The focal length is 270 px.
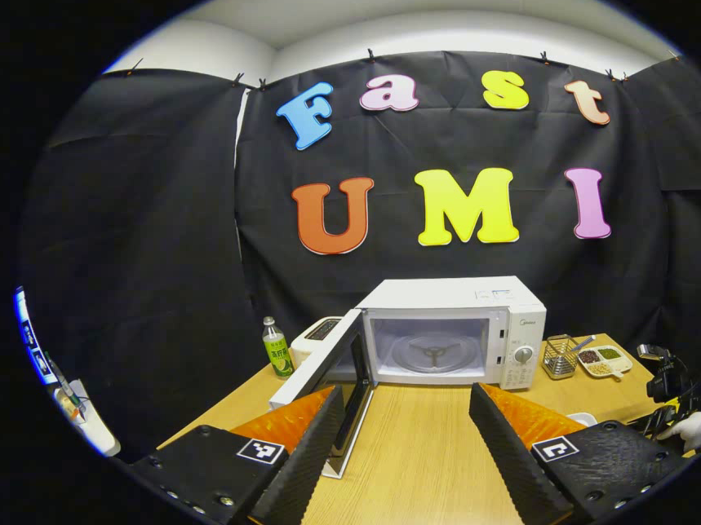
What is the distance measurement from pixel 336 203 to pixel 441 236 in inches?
14.99

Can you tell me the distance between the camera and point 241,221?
0.942m

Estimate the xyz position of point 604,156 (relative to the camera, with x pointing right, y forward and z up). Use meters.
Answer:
(0.860, 0.517, 0.474)

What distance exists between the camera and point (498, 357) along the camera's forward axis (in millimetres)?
449

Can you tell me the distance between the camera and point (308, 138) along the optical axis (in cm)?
89.3

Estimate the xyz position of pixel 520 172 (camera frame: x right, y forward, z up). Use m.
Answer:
(0.539, 0.682, 0.357)

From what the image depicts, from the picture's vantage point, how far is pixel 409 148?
0.802 meters

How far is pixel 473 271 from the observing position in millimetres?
770

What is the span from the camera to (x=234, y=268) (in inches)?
36.60

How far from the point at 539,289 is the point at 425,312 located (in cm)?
50.8

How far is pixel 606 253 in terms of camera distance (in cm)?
57.0

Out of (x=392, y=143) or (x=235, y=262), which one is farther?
(x=235, y=262)

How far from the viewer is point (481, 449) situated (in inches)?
11.66

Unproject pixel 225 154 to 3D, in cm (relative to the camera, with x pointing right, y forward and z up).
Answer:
(-52.1, 86.9, 47.7)

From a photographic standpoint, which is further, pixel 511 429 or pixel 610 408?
pixel 610 408

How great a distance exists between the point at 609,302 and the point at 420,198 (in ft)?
2.708

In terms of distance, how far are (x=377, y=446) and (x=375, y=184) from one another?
83.6cm

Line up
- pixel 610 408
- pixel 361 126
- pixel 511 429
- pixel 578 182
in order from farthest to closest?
pixel 361 126, pixel 578 182, pixel 610 408, pixel 511 429

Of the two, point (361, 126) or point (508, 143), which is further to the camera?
point (361, 126)

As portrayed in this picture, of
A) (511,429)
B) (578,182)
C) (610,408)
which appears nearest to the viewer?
(511,429)

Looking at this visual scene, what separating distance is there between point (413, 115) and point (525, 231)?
1.999 feet

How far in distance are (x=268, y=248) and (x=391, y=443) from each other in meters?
0.806

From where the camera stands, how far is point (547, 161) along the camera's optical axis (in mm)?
634
